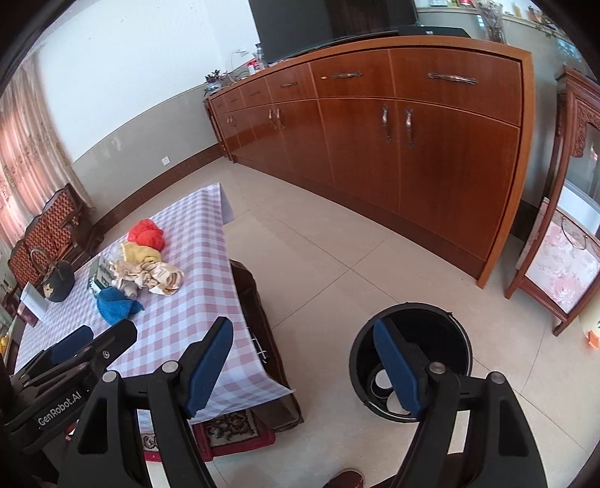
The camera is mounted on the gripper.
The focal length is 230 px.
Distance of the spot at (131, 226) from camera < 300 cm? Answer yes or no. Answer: yes
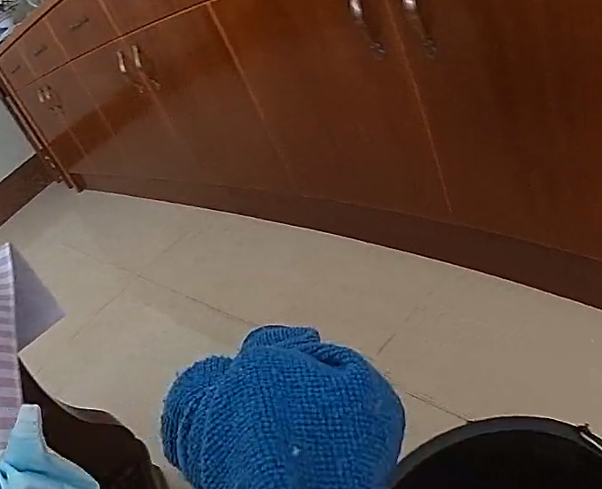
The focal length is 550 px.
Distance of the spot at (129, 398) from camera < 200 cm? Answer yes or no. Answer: yes
